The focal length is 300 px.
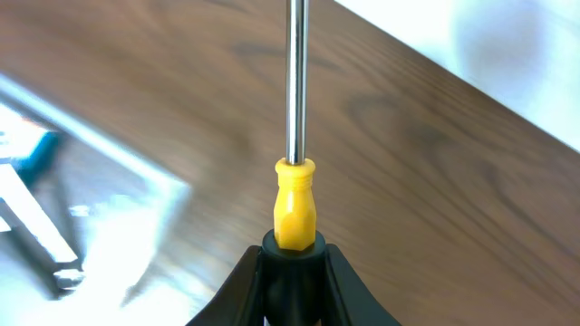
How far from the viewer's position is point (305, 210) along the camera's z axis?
3.22 inches

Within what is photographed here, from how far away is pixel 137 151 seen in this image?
12.13 inches

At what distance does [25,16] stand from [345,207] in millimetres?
399

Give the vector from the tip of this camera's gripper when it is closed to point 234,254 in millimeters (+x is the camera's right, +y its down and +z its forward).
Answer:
(-55, 62, 210)

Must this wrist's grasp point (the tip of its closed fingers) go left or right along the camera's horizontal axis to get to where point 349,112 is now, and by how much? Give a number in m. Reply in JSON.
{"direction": "right", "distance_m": 0.067}

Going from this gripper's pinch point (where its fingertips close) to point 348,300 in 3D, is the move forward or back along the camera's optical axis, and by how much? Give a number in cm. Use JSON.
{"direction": "back", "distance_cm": 3.6}

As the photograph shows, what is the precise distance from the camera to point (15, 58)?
1.017 feet

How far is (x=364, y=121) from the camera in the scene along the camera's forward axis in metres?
0.319

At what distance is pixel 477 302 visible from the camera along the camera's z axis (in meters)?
0.310

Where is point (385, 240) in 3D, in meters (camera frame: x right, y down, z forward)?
(0.104, 0.084, 0.311)

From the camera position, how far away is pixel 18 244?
0.977 ft

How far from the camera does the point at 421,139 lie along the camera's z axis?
1.048 ft

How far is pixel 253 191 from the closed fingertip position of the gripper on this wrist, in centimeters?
21.8

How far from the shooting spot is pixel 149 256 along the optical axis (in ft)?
0.990

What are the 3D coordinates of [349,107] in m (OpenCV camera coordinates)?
(0.067, -0.059, 0.319)

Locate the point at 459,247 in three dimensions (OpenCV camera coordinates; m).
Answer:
(0.185, 0.092, 0.313)

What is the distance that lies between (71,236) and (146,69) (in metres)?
0.191

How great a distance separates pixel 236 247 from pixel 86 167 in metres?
0.178

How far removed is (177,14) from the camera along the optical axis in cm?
32.0

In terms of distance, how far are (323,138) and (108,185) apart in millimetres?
231

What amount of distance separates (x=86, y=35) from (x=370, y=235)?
37.3 centimetres

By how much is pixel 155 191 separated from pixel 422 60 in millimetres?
323
